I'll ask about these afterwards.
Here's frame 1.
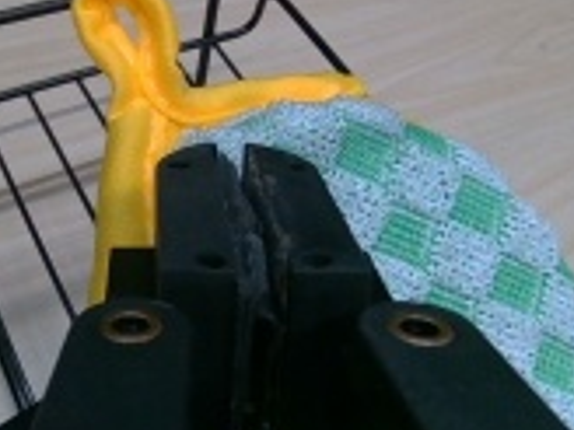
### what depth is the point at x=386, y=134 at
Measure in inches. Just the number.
5.6

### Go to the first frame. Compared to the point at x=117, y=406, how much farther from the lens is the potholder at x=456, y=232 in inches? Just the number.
3.2

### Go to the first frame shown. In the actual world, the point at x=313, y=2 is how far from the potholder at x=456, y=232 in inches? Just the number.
9.0

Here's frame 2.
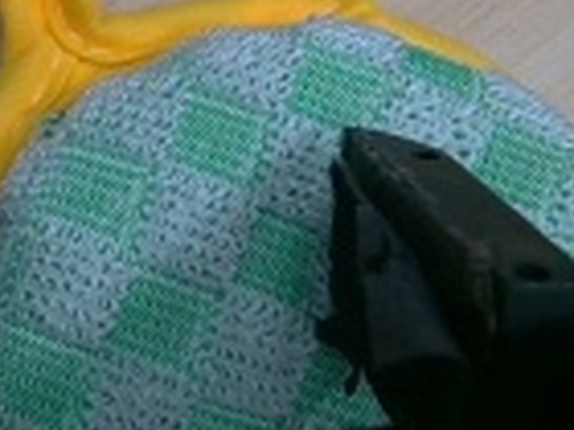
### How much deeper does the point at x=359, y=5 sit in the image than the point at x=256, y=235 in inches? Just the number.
1.3

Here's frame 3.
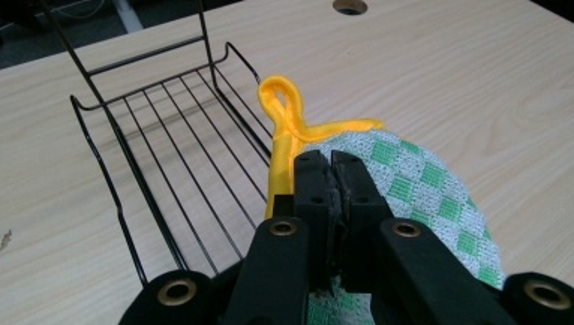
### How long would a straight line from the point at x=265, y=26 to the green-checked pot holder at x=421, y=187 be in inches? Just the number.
13.8

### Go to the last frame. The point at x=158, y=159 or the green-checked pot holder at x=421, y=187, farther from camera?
point at x=158, y=159

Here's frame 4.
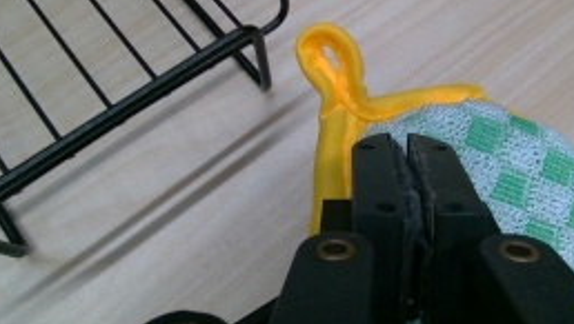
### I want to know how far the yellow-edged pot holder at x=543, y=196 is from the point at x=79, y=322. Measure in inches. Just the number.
6.2

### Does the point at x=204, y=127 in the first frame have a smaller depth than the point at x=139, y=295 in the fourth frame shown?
yep

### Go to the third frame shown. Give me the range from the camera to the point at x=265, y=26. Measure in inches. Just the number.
16.4

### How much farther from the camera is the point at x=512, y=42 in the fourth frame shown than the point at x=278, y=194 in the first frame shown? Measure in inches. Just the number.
4.2

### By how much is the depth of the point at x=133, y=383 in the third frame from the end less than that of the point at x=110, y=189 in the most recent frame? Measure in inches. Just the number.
3.9

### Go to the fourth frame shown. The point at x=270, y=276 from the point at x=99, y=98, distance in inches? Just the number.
3.8

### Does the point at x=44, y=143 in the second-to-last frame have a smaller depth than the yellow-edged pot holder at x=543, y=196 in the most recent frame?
nope

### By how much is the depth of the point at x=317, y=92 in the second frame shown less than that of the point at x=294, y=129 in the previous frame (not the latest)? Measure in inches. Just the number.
1.1

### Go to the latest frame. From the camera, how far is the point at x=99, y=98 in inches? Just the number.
7.8

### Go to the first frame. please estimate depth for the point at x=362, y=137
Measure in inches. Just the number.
5.5

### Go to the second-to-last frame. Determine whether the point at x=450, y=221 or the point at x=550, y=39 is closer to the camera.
point at x=450, y=221

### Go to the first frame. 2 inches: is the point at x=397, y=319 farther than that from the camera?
yep

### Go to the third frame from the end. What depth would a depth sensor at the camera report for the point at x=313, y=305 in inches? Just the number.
4.2

